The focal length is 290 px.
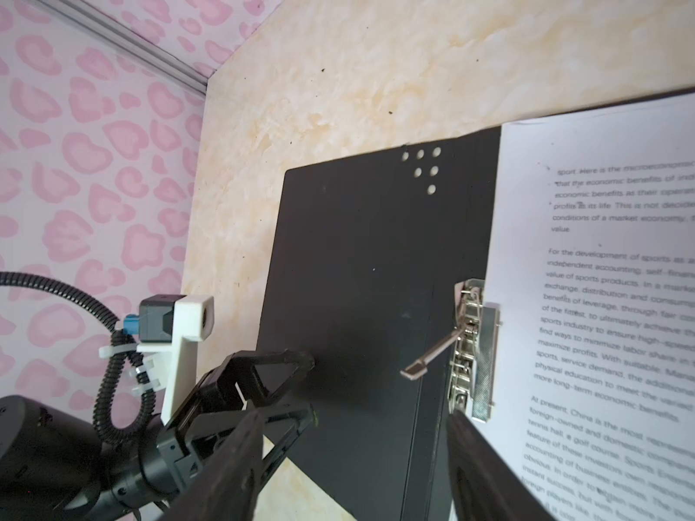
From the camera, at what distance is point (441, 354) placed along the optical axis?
21.5 cm

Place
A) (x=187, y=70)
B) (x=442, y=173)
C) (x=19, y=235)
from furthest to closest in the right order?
(x=187, y=70) > (x=19, y=235) > (x=442, y=173)

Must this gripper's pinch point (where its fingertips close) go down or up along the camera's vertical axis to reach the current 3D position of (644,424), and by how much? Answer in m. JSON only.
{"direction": "down", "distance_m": 0.025}

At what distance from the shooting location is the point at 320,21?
38.6cm

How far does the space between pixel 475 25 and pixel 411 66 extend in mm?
59

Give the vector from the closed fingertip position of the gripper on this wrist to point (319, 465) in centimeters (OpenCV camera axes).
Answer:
(-2.7, 13.3, 18.6)

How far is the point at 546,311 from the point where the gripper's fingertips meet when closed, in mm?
144

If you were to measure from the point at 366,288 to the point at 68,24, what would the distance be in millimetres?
732

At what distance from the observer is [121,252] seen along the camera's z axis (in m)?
0.593

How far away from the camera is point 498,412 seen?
0.600ft

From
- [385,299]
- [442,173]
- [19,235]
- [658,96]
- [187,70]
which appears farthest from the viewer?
[187,70]

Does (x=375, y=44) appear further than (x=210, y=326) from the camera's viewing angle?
Yes

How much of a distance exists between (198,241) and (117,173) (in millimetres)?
223

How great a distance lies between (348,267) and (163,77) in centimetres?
66.9

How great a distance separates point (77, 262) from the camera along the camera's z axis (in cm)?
54.5

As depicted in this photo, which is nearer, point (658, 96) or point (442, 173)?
point (658, 96)

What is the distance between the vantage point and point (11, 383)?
0.482 meters

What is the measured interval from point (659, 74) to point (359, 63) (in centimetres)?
25.4

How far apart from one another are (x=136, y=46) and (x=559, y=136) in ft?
2.536

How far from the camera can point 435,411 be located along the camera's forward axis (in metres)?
0.212

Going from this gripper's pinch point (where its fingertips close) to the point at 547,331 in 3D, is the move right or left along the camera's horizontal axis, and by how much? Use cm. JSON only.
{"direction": "right", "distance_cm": 11.9}

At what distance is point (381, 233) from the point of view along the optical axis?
0.269m

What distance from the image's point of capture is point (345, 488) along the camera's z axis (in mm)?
256

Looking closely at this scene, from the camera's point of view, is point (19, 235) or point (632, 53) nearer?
point (632, 53)

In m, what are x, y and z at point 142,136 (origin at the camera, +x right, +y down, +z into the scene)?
(-0.434, -0.245, 0.625)

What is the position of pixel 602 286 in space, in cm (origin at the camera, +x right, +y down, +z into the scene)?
(14.0, 1.3, 15.7)

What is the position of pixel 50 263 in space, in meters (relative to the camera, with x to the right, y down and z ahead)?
(-0.521, 0.005, 0.519)
